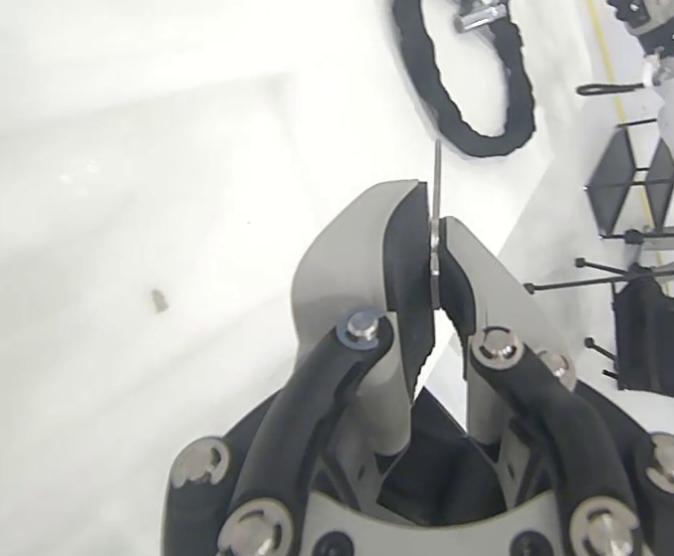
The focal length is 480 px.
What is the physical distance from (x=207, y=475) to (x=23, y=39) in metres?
0.23

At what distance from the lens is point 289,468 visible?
0.251 feet

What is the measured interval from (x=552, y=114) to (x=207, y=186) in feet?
1.56

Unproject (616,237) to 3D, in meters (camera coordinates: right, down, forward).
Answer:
(1.618, -0.219, 2.522)

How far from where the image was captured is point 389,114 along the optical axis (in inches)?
14.45

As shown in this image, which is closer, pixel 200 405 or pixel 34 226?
pixel 34 226

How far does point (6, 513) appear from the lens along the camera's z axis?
0.735 ft

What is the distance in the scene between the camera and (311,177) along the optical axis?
31.3 centimetres

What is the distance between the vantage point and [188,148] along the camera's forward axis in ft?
0.86

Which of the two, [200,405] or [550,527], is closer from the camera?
[550,527]

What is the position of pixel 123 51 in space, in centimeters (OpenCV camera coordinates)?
(-10.7, -11.3, 24.5)

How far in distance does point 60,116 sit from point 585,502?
9.91 inches

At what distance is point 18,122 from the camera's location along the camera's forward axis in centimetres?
22.0

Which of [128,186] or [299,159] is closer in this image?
[128,186]

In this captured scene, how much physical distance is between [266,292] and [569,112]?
0.52 meters

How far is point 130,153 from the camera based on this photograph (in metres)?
0.25

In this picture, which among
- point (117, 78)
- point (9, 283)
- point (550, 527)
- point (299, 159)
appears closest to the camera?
point (550, 527)

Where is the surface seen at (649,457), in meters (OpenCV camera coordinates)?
(0.048, 0.029, 0.069)

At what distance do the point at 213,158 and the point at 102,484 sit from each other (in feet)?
0.54

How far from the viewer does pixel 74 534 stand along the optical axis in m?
0.24

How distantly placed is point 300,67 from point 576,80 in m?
0.49

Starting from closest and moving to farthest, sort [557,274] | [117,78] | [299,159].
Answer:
1. [117,78]
2. [299,159]
3. [557,274]

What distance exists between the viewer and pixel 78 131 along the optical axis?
0.23 meters
